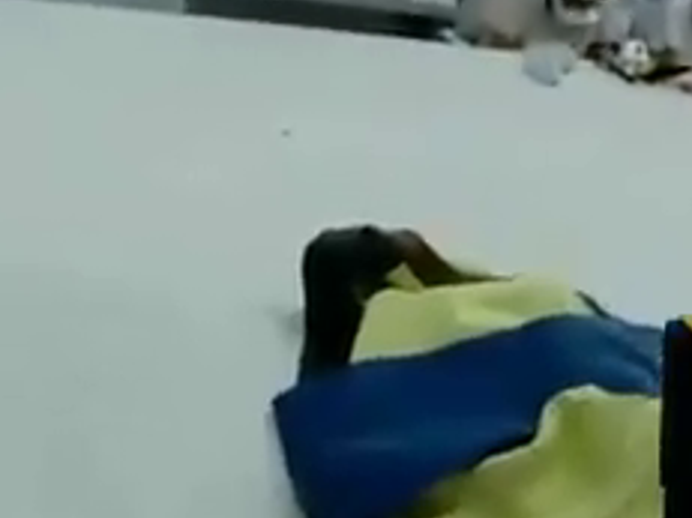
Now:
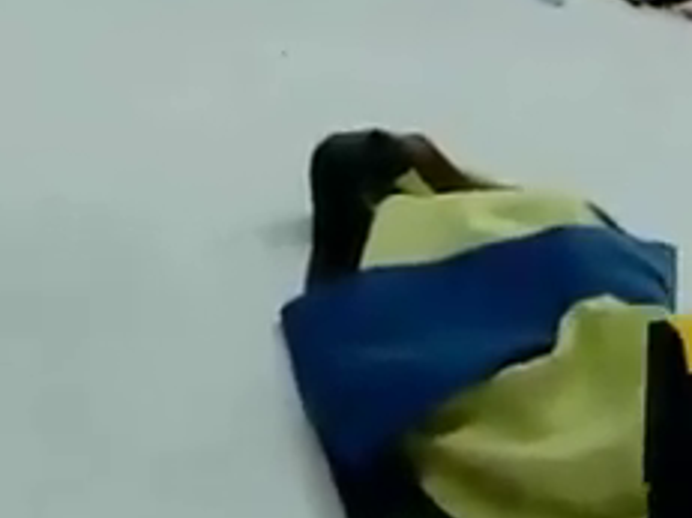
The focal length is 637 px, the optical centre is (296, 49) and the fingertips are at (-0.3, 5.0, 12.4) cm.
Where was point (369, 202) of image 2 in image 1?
[360, 296]
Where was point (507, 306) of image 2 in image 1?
[492, 396]
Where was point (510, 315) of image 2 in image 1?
[494, 405]
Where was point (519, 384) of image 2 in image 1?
[500, 473]
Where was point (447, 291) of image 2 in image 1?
[435, 382]
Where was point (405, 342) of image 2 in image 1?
[393, 432]
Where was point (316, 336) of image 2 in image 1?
[306, 426]
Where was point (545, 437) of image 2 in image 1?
out of view
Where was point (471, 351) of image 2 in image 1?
[456, 440]
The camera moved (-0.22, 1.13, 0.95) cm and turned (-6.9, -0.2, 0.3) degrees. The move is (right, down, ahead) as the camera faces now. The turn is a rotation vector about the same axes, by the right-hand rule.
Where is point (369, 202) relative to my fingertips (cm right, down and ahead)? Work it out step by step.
Match in image 1: (360, 296)
Lens distortion: too large to triangulate
Depth ≈ 30.1 cm
Right of the camera ≈ 3.6 cm
Down from the camera ≈ 7.4 cm
From the fingertips = (right, down, depth) − fingertips = (3.6, 7.4, 30.1) − (-0.3, 5.0, 12.4) = (3.9, 2.4, 17.7) cm
Is that point where the fingertips would close? no
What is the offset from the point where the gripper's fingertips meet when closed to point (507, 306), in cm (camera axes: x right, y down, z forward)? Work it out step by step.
Match in image 1: (492, 396)
Lens distortion: too large to triangulate
Depth ≈ 23.3 cm
Right of the camera ≈ 8.6 cm
Down from the camera ≈ 10.5 cm
From the fingertips = (right, down, depth) − fingertips = (8.6, 10.5, 23.3) − (-0.3, 5.0, 12.4) = (8.9, 5.5, 10.9) cm
Is that point where the fingertips would close? no
